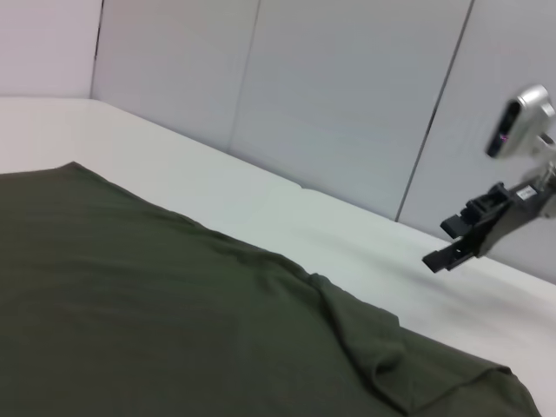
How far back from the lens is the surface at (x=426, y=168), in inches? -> About 35 inches.
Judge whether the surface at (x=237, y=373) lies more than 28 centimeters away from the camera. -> Yes.
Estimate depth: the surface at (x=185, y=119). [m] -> About 1.12 meters.
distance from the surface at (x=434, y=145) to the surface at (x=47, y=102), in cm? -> About 77 centimeters.
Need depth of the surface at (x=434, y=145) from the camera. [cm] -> About 88 centimeters.
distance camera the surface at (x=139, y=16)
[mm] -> About 1120 millimeters.
